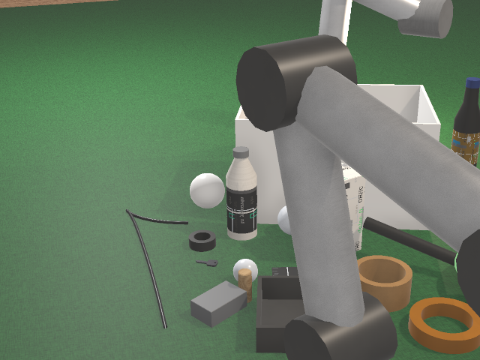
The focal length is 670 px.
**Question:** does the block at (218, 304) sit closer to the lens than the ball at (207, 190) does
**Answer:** yep

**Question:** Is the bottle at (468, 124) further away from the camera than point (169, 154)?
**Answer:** nope

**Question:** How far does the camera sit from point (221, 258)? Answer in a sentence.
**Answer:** Seen from the camera, point (221, 258) lies at a depth of 4.0 feet.

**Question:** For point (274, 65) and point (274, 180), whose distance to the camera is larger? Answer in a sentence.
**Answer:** From the camera's viewpoint, the farther of point (274, 65) and point (274, 180) is point (274, 180).

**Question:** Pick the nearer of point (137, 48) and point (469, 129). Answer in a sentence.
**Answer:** Between point (137, 48) and point (469, 129), the lens is nearest to point (469, 129).

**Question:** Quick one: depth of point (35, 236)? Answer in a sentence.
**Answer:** The photo places point (35, 236) at a depth of 4.3 feet.

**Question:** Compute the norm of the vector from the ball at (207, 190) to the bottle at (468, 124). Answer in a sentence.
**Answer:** The vector from the ball at (207, 190) to the bottle at (468, 124) has a length of 1.9 feet.

